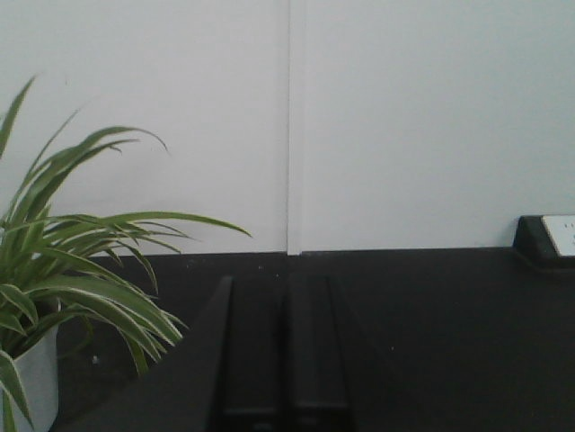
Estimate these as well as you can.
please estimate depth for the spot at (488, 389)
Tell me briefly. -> Roughly 536 mm from the viewpoint.
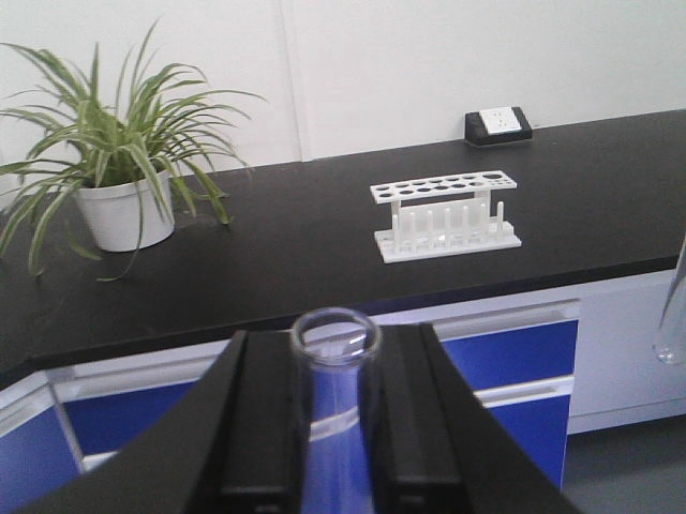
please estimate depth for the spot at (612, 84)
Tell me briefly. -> Roughly 1410 mm from the viewpoint.
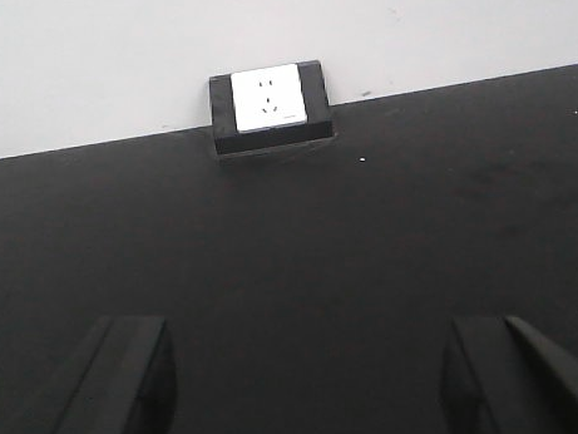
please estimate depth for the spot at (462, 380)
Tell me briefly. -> Roughly 101 mm from the viewpoint.
